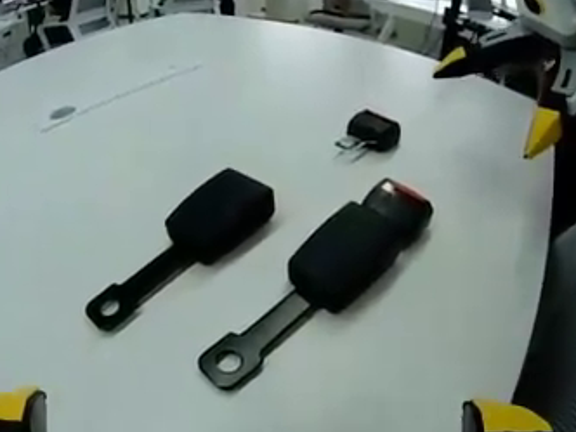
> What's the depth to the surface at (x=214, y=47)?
About 66.6 cm
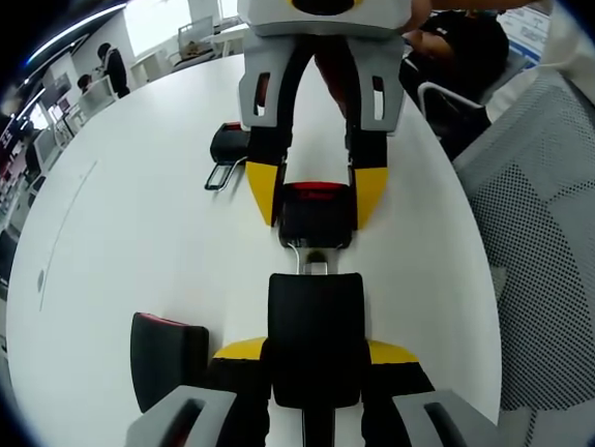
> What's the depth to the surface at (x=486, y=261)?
About 13.4 cm
